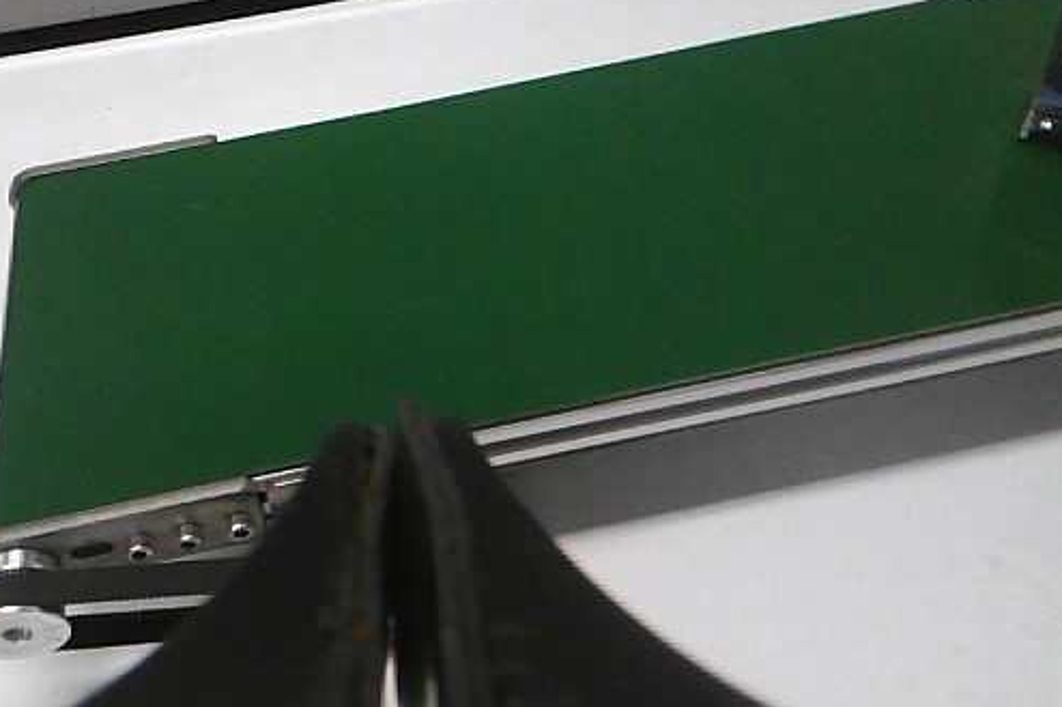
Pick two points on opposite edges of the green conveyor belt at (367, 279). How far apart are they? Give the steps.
True span: about 34.6 cm
Opposite edges: (4, 355), (1023, 142)
Span in pixels = sqrt((1023 - 4)^2 + (355 - 142)^2) = 1041 px
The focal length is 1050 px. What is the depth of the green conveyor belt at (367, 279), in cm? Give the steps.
Distance from the camera = focal length * true span / span in pixels = 1050 * 34.6 / 1041 = 34.9 cm
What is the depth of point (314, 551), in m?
0.086
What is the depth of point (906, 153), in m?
0.361
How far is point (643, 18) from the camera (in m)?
0.543
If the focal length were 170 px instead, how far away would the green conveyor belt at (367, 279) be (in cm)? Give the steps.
Distance from the camera = focal length * true span / span in pixels = 170 * 34.6 / 1041 = 5.7 cm
